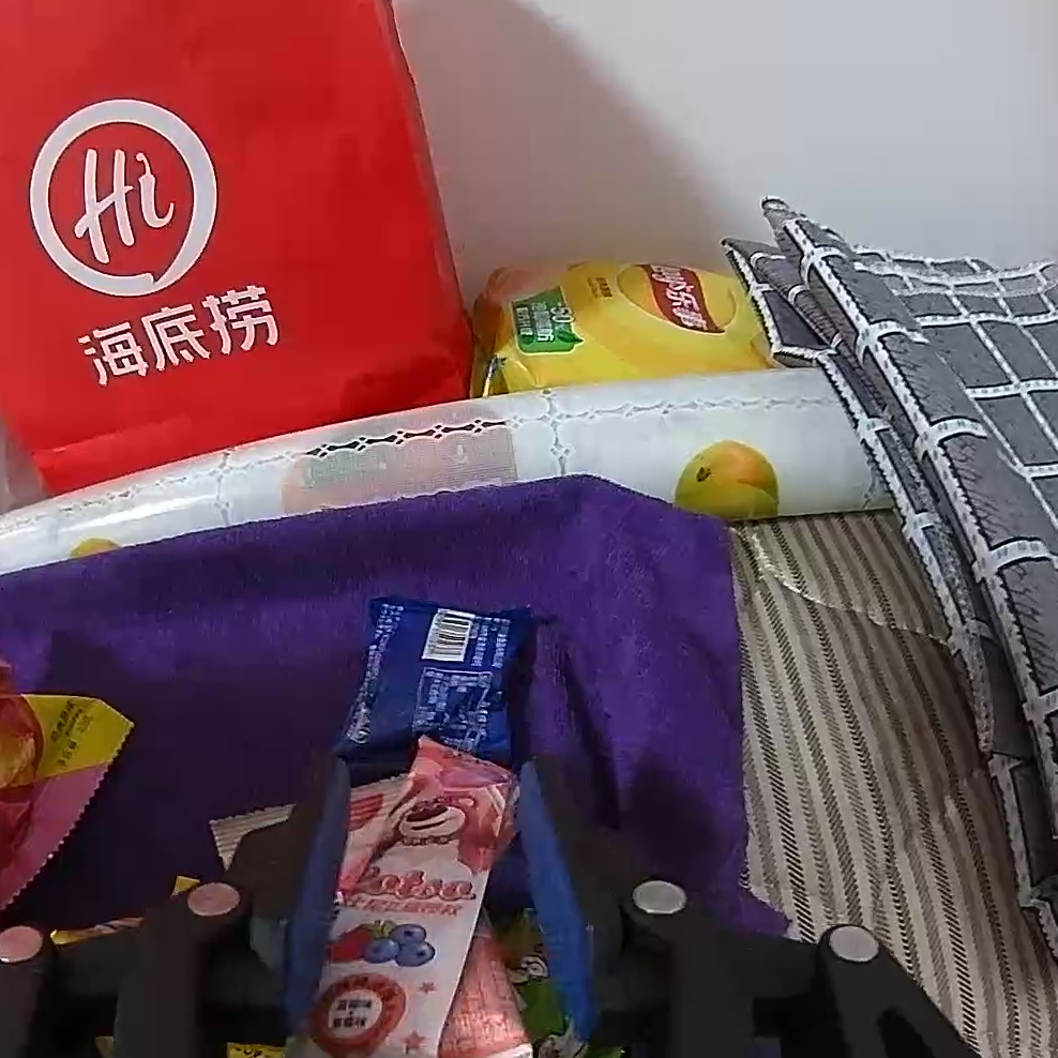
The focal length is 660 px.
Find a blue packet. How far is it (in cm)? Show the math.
Location: (440, 678)
Opposite edges: (363, 678), (509, 694)
Size in pixels = √((509 - 363)² + (694 - 678)²) = 147 px
True size ≈ 4.4 cm
Depth = focal length × true size / size in pixels = 660 × 4.4 / 147 = 19.8 cm
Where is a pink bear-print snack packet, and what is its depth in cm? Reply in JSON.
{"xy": [403, 924], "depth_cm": 9.5}
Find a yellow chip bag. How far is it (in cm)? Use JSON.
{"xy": [617, 325], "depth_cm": 26.6}
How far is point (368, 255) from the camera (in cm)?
21.2
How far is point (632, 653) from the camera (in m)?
0.176
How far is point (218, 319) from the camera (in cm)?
23.4
